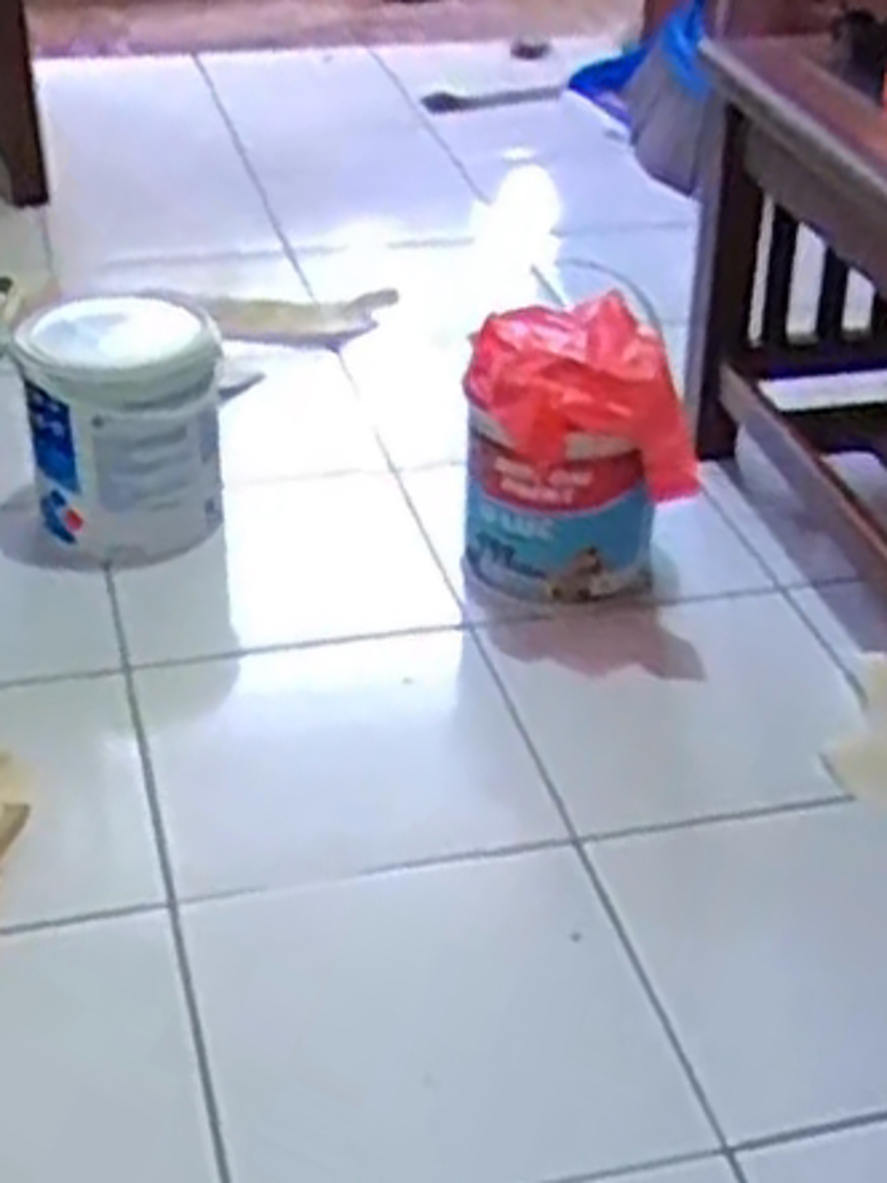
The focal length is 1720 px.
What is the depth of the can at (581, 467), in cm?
145.2
